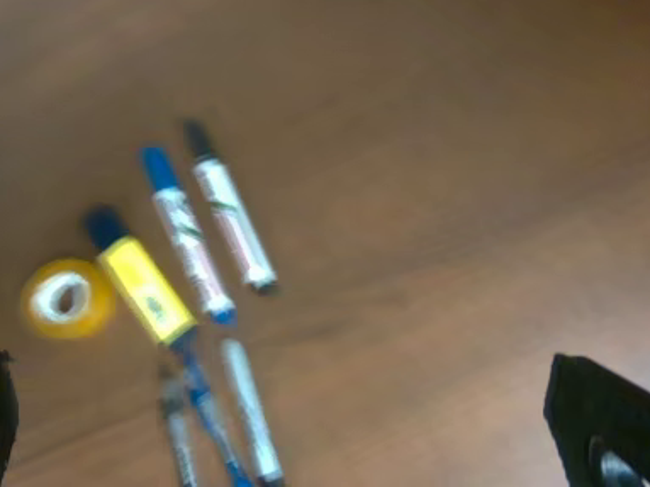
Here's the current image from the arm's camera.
Prompt: Which way in the image would the yellow tape roll @ (67, 299) need to slide to cover the blue marker @ (168, 197), left or right?
Response: right

Prompt: Relative to the gripper in the camera image, which side does the yellow tape roll @ (67, 299) occupy, left or right?
Response: left

Prompt: In the camera image, which side of the blue marker @ (168, 197), left or right, is the one farther from the gripper?
Response: left

Prompt: If only the yellow highlighter @ (124, 260) can be moved, which way, right or left, should it go in the camera image to line up with the gripper?
Response: right

